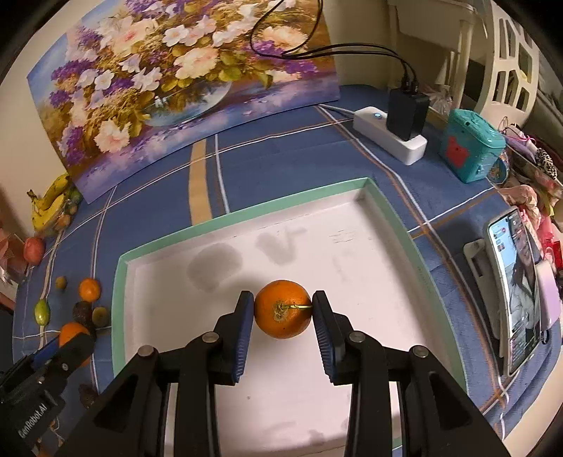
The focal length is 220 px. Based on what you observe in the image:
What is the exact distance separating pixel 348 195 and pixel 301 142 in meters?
0.13

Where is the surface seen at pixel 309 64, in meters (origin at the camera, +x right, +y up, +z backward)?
(0.052, 0.318, -0.288)

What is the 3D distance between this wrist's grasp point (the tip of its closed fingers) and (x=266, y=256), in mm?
80

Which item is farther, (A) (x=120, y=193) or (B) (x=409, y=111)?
(A) (x=120, y=193)

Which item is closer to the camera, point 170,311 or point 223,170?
point 170,311

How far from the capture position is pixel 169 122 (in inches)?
11.97

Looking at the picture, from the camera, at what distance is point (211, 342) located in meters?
0.07

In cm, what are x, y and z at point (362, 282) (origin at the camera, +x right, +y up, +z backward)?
(7.1, -3.6, -17.6)

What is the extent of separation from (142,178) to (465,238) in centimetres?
49.5

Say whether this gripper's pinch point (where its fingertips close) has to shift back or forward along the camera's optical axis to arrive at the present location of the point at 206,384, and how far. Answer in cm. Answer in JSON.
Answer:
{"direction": "back", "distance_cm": 7.6}

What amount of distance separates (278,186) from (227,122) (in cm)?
19.8

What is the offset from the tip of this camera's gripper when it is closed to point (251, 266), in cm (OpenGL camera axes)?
(-2.9, 1.2, -7.2)

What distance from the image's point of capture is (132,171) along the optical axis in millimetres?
338

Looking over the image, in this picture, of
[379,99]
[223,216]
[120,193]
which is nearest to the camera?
[223,216]

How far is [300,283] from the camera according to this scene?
0.18 meters

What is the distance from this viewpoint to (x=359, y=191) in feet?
0.69

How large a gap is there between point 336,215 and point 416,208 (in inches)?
3.71

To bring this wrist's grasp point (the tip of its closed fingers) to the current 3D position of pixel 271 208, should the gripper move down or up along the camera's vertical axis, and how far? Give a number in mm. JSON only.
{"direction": "up", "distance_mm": 68}

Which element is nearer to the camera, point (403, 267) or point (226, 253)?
point (403, 267)

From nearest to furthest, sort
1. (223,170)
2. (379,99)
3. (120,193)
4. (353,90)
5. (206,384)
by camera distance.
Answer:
(206,384) → (223,170) → (120,193) → (379,99) → (353,90)

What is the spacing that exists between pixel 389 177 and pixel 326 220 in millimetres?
102

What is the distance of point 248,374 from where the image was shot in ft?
0.50

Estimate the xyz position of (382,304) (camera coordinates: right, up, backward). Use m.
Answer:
(0.086, -0.053, -0.163)

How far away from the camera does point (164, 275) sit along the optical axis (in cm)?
21.1

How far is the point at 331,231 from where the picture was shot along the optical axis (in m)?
0.21

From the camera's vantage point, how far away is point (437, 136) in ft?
0.88

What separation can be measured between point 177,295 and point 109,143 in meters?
0.34
